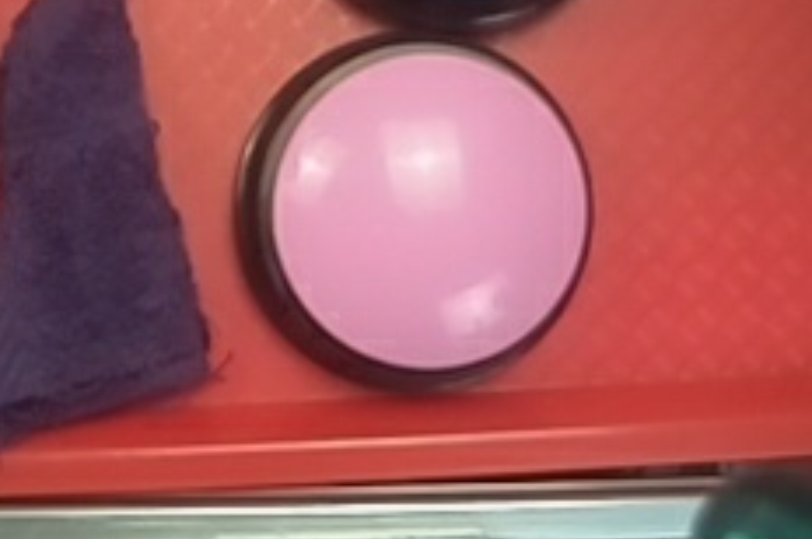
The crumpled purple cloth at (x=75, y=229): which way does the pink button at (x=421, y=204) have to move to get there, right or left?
Left.
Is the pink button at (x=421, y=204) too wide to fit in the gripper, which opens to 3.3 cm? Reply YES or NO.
YES.
